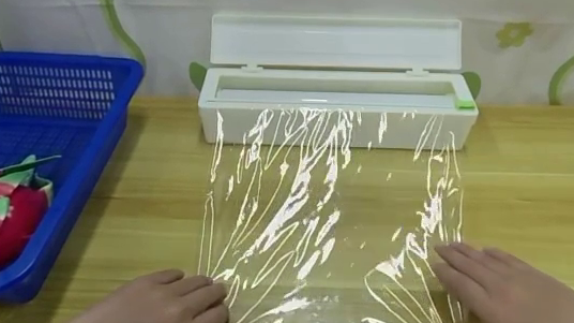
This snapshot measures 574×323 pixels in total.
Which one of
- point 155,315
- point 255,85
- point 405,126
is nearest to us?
point 155,315

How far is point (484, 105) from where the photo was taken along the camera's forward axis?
0.737 meters

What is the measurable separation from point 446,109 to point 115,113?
1.292 ft

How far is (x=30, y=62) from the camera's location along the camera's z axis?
64.6cm

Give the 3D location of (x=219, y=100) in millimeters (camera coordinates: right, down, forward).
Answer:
(-87, -87, 627)

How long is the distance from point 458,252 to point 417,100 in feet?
0.780

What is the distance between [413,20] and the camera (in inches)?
25.55

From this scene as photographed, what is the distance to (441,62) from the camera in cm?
65.4

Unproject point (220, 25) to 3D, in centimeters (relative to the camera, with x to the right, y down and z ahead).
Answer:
(-9.1, -20.3, 65.0)

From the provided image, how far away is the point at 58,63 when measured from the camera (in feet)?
2.095

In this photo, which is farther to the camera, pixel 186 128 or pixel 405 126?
pixel 186 128

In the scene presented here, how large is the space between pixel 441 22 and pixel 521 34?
0.369ft

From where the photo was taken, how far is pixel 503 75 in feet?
2.323

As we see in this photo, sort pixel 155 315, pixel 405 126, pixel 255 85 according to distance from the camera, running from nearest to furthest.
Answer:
1. pixel 155 315
2. pixel 405 126
3. pixel 255 85

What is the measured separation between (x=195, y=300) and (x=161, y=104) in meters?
0.358

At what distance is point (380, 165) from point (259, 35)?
0.252 meters

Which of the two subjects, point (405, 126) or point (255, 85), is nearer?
point (405, 126)

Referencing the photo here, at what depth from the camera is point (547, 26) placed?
0.655m

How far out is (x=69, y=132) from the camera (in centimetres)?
67.2

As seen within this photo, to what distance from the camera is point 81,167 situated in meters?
0.495

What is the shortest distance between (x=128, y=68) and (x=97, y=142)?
0.437 feet

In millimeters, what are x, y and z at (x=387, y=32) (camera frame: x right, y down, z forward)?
(136, -192, 651)
